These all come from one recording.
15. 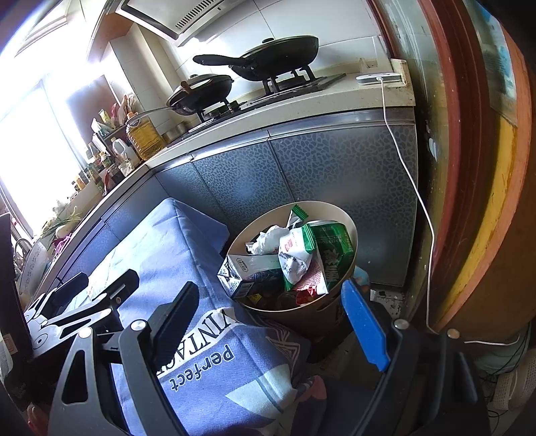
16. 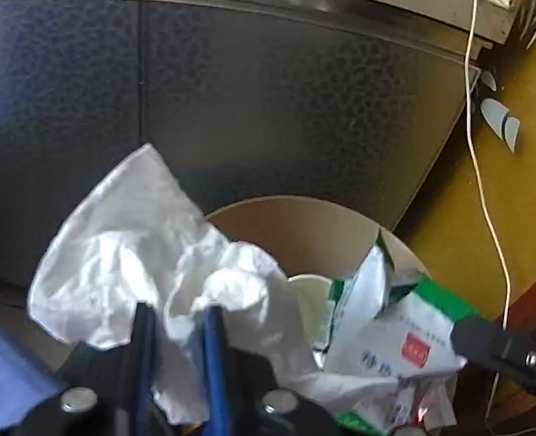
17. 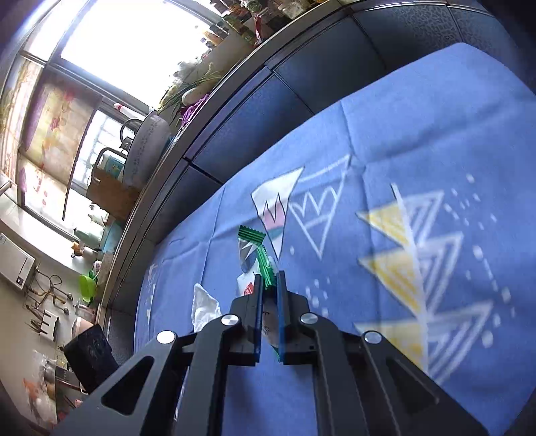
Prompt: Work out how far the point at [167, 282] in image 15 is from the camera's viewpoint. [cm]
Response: Approx. 28.4 centimeters

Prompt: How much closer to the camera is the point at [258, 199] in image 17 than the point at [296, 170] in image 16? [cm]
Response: 26.5 centimeters

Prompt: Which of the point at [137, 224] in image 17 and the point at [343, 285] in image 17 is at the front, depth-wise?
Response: The point at [343, 285] in image 17

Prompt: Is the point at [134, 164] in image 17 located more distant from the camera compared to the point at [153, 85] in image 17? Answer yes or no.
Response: No

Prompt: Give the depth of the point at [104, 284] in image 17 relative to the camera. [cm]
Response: Approx. 101.0 centimeters

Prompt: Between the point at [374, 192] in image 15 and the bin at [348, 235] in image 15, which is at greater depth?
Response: The point at [374, 192] in image 15

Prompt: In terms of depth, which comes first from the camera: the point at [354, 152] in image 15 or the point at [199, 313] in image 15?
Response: The point at [199, 313] in image 15

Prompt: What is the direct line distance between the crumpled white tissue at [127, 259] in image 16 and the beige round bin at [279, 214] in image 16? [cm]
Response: Approx. 21.2 centimeters

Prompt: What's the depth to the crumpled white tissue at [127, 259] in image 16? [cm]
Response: Approx. 12.0 centimeters

